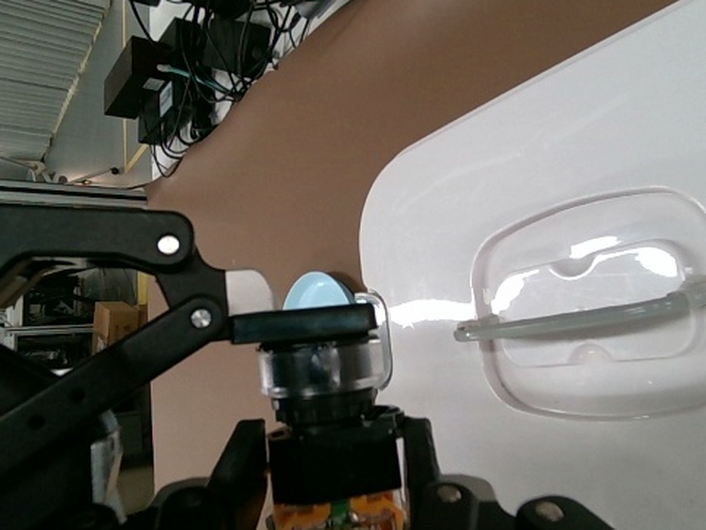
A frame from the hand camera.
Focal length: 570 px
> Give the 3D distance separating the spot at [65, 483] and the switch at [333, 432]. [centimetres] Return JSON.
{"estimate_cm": 7.8}
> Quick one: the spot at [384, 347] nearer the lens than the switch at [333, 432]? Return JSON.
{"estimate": false}
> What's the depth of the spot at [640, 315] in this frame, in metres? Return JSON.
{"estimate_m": 0.230}
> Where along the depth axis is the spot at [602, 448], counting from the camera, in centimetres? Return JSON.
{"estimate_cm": 25.2}
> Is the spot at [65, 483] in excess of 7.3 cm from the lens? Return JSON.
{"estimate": true}
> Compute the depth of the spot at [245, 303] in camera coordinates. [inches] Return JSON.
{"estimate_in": 6.7}
